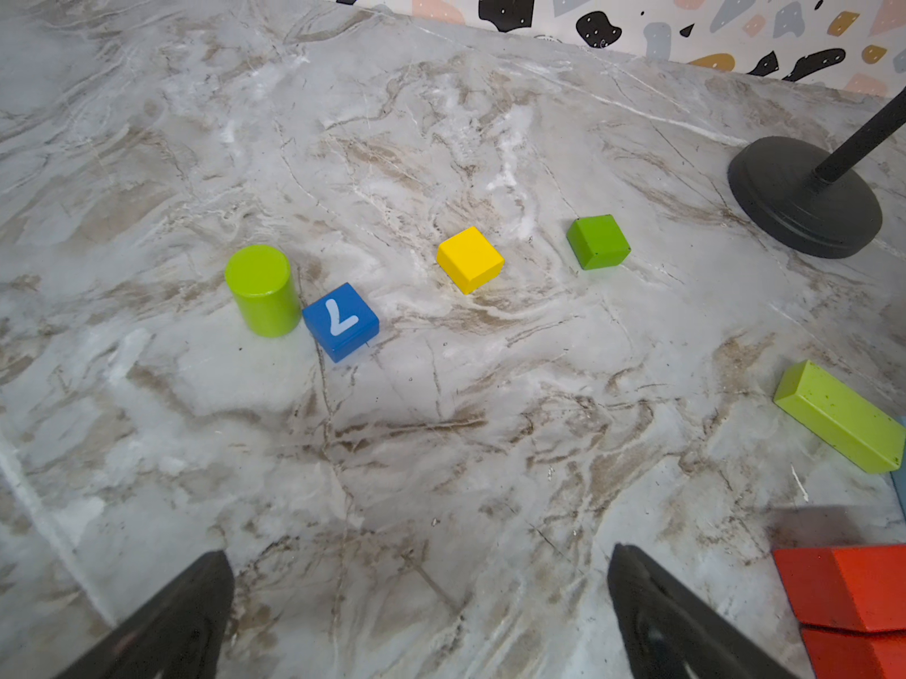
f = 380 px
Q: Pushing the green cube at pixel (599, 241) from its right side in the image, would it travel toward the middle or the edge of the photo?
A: The middle
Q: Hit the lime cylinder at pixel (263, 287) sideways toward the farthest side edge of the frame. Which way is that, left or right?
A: Right
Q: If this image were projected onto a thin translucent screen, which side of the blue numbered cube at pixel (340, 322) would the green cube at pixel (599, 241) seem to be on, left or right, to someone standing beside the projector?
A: Right
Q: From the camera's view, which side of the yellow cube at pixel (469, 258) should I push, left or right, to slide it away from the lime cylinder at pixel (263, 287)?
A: Left
